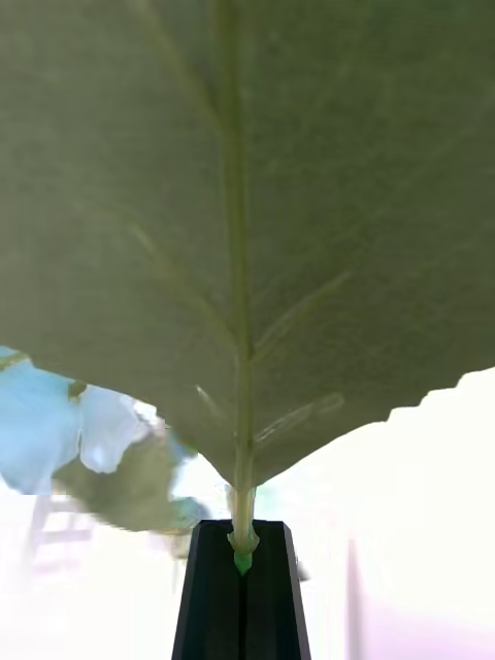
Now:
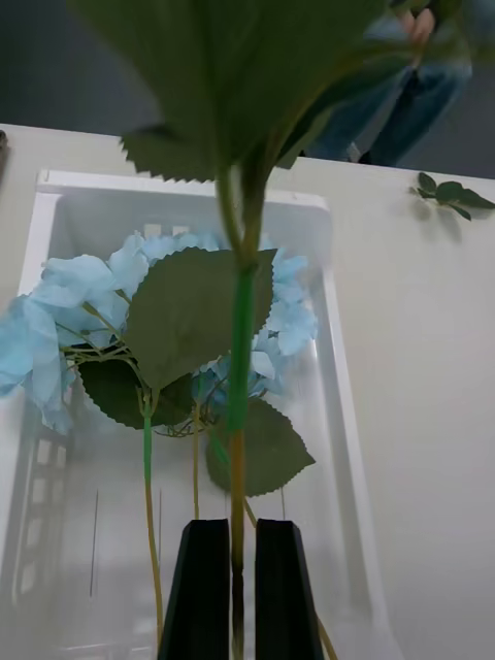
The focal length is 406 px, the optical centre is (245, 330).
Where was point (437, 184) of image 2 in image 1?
out of view
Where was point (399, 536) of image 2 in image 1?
out of view
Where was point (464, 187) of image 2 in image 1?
out of view
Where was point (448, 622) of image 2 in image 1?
out of view
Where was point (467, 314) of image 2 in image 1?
out of view
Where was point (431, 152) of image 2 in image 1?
out of view
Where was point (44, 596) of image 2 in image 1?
out of view
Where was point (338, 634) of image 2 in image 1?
out of view
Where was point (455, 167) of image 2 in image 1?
out of view
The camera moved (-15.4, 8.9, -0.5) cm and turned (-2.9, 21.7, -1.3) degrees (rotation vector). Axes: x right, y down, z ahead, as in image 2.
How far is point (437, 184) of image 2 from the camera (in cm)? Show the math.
Match in image 1: out of view, so can't triangulate
Estimated depth ≈ 57.6 cm
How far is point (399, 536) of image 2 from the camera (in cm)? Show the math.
Match in image 1: out of view, so can't triangulate
Estimated depth ≈ 37.9 cm
